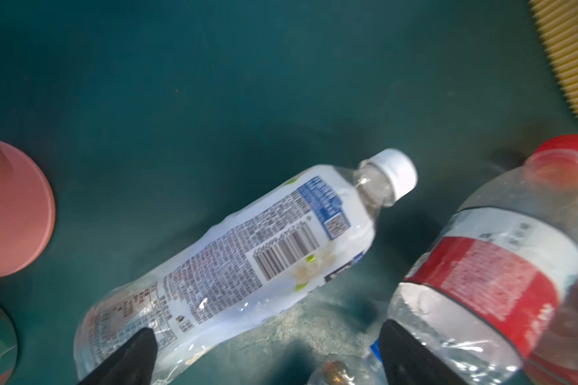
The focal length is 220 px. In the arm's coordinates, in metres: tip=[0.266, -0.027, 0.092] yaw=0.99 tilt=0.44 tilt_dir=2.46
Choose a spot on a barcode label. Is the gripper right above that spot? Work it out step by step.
Barcode label: pixel (273, 259)
Going straight down, the gripper lands at: (260, 310)
Gap right in the picture ≈ 0.007 m
Gap up in the picture ≈ 0.025 m
Picture right, in the arm's axes = (cos(yaw), sin(yaw)) = (cos(0.99), sin(0.99)) = (0.549, 0.836)
Picture up, in the arm's axes = (-sin(yaw), cos(yaw)) = (-0.836, 0.549)
Move = gap right * picture right + gap up * picture up = 0.007 * (0.549, 0.836) + 0.025 * (-0.836, 0.549) = (-0.017, 0.020) m
New position = tip + move = (0.266, -0.027) + (-0.017, 0.020) = (0.249, -0.007) m
Distance to move = sqrt((-0.017)^2 + 0.020^2) = 0.026 m
Lined up (within 0.02 m)? 0.026 >= 0.02, so no
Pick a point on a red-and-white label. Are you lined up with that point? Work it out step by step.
Red-and-white label: pixel (501, 262)
Going straight down, the gripper lands at: (260, 310)
Gap right in the picture ≈ 0.132 m
Gap up in the picture ≈ 0.022 m
Picture right, in the arm's axes = (cos(yaw), sin(yaw)) = (cos(0.99), sin(0.99)) = (0.549, 0.836)
Picture up, in the arm's axes = (-sin(yaw), cos(yaw)) = (-0.836, 0.549)
Move = gap right * picture right + gap up * picture up = 0.132 * (0.549, 0.836) + 0.022 * (-0.836, 0.549) = (0.054, 0.122) m
New position = tip + move = (0.266, -0.027) + (0.054, 0.122) = (0.320, 0.095) m
Distance to move = sqrt(0.054^2 + 0.122^2) = 0.133 m
Lined up (within 0.02 m)? 0.133 >= 0.02, so no
